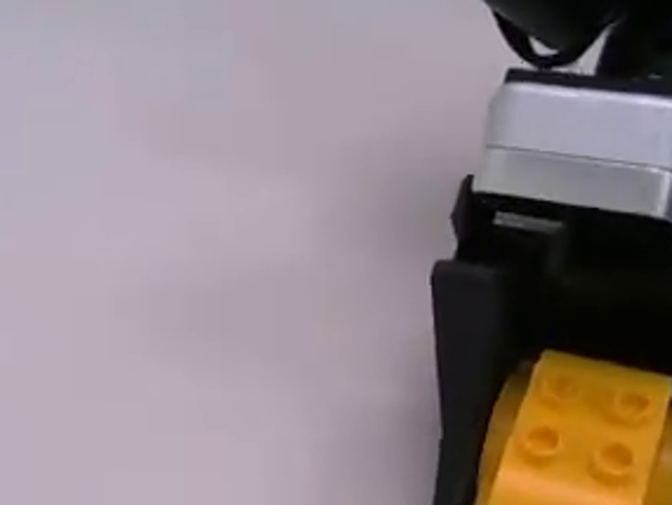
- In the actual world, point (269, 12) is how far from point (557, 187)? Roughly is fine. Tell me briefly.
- 0.35 m
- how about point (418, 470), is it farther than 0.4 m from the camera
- no
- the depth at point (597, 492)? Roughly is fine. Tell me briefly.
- Somewhere near 0.20 m.
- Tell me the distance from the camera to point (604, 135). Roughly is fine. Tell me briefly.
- About 0.19 m.
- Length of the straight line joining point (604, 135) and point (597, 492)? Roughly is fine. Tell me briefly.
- Roughly 0.08 m.
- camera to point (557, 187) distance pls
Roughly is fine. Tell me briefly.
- 0.19 m, roughly.
